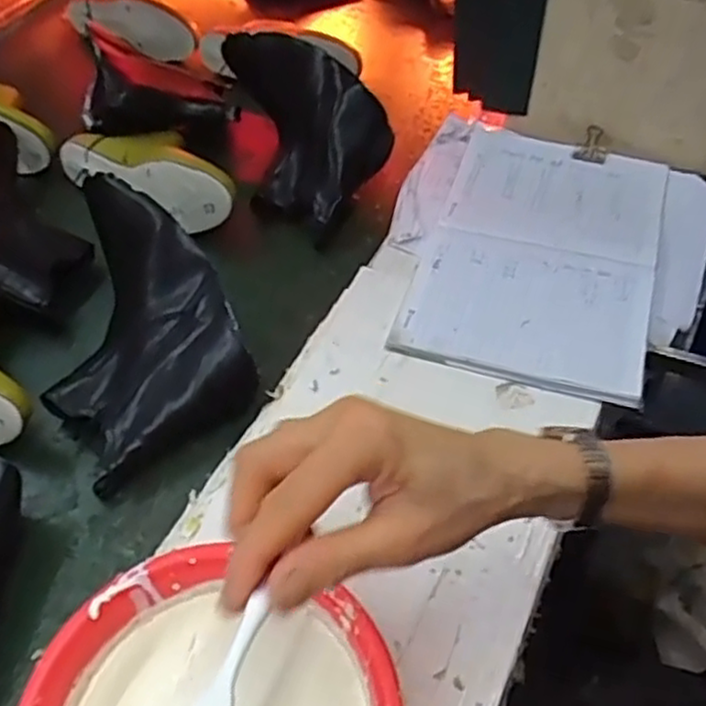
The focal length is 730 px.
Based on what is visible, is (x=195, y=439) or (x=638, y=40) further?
(x=638, y=40)

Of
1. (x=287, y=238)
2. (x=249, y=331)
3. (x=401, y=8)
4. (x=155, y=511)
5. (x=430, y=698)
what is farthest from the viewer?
(x=401, y=8)

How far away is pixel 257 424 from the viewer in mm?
555

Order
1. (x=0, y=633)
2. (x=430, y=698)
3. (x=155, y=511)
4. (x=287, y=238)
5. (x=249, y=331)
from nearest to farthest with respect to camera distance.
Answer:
(x=430, y=698) → (x=0, y=633) → (x=155, y=511) → (x=249, y=331) → (x=287, y=238)

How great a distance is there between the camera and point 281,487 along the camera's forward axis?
0.303 m

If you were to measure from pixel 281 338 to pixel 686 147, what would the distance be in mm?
478

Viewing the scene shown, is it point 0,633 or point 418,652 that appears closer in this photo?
point 418,652

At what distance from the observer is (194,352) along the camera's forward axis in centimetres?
58.1

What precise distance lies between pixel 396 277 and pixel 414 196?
0.112 m

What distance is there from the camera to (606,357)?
59.0cm

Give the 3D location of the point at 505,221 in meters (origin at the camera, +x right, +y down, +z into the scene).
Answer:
(0.147, -0.127, 0.699)

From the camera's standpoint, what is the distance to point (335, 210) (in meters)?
0.744

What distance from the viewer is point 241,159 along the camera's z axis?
916 mm

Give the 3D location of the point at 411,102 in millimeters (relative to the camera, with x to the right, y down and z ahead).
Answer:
(73, -315, 913)

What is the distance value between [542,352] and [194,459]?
297mm

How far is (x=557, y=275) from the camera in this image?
0.651m

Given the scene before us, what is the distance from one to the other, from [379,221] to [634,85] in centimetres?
28.3

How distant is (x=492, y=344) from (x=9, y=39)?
0.940 metres

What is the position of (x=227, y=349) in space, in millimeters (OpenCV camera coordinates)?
(-100, -3, 581)

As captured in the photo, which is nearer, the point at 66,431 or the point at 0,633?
the point at 0,633

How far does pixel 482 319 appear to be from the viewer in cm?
61.7

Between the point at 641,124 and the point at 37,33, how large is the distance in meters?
0.915

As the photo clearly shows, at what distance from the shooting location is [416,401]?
588 mm
